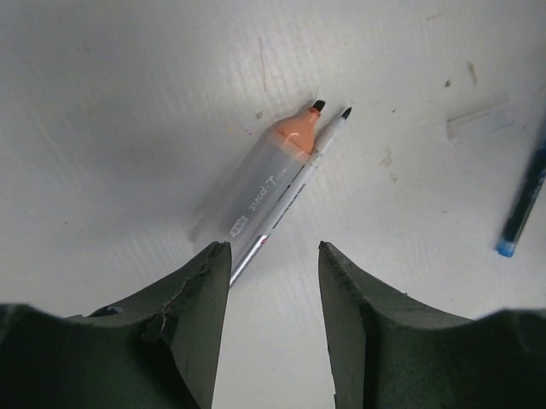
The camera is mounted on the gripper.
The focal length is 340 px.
If the blue pen located at (531, 185) swapped spots with whatever lies at the centre of the frame, would the centre item head left or right?
right

With x increasing to the right across the image, is the x-coordinate of the white pen located at (325, 141) greater than that of the blue pen located at (531, 185)?
no

